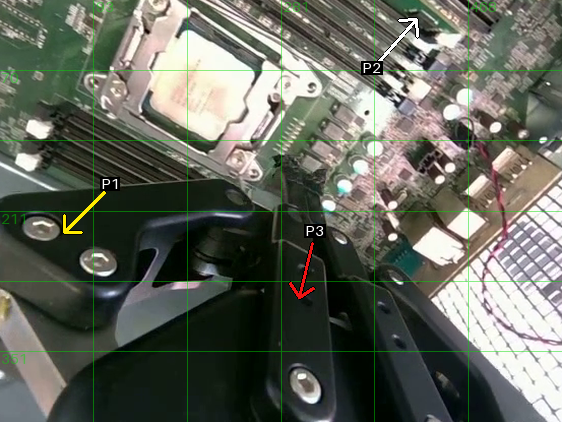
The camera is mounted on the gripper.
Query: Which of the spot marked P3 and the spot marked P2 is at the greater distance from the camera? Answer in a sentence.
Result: Of the spot marked P3 and the spot marked P2, the one sitting further away is the spot marked P2.
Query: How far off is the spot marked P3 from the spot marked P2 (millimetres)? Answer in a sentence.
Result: A straight line from the spot marked P2 to the spot marked P3 would be 150 millimetres long.
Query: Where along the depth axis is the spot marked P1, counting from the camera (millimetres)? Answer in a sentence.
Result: The depth of the spot marked P1 is 72 millimetres.
